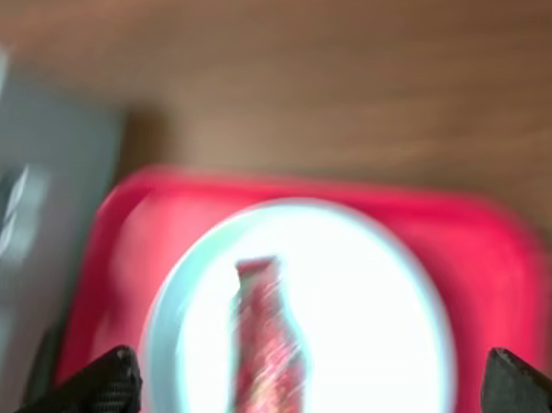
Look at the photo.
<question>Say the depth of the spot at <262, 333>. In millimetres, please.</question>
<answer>Roughly 305 millimetres from the viewpoint.</answer>
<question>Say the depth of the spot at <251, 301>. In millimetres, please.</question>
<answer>Roughly 312 millimetres from the viewpoint.</answer>
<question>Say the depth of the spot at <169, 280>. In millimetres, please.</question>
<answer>Roughly 321 millimetres from the viewpoint.</answer>
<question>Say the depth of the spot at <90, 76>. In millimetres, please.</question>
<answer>Roughly 429 millimetres from the viewpoint.</answer>
